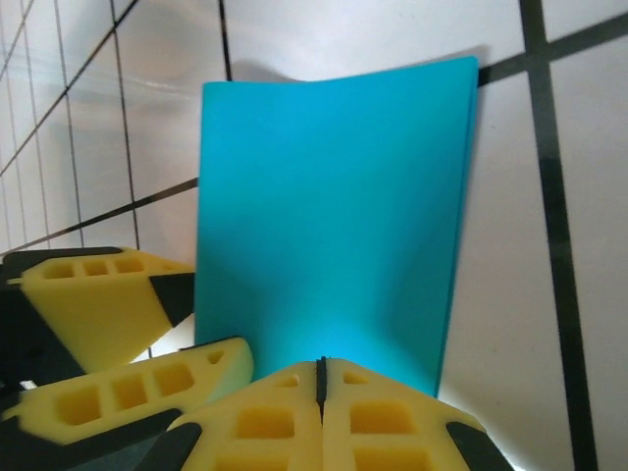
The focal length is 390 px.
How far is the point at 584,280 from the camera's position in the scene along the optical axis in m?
0.072

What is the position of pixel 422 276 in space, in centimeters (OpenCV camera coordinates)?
(2.6, 0.9, 9.4)

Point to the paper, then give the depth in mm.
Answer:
(334, 216), 109 mm

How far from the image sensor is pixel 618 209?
0.068 metres

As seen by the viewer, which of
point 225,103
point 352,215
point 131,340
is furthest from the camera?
point 131,340

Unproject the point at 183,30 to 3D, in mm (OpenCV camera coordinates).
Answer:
(-56, -89, 164)

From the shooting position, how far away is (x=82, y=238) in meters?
0.281

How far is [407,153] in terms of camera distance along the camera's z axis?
9.4cm

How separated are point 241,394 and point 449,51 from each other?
0.085 metres

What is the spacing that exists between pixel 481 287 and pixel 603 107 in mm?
41

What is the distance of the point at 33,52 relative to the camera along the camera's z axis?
33.7cm

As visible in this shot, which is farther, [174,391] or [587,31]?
[174,391]

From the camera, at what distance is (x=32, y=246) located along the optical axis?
1.306 feet

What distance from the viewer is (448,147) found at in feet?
0.287

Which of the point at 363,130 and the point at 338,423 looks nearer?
the point at 338,423

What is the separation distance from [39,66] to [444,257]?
15.22 inches

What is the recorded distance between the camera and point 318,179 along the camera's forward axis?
0.112 m

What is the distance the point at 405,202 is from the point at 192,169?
0.105 metres
